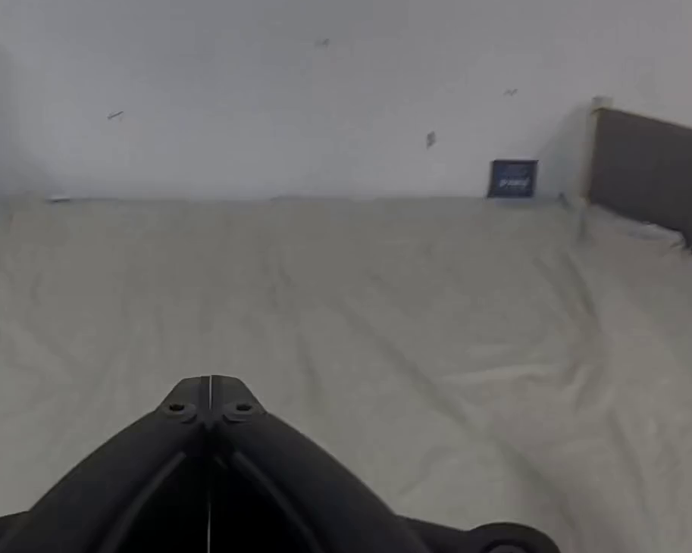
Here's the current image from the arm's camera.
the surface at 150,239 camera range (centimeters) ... 89.7
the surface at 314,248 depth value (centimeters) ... 92.8
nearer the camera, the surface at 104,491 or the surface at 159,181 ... surface at 104,491
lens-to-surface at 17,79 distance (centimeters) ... 100.4
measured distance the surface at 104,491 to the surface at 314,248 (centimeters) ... 87.2
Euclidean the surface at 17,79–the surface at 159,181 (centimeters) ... 62.2
